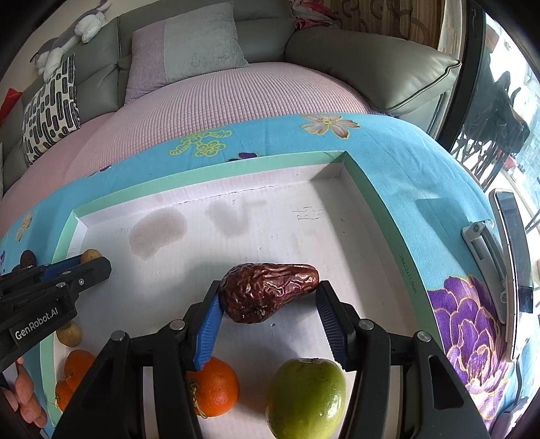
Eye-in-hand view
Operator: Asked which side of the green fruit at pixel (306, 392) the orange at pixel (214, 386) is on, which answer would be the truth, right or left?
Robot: left
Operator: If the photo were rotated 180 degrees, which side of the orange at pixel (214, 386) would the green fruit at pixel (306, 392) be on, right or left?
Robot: left
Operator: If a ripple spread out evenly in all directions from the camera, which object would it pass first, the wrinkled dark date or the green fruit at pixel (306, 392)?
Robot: the green fruit
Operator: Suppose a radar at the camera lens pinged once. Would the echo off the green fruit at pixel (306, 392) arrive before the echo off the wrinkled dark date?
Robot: yes
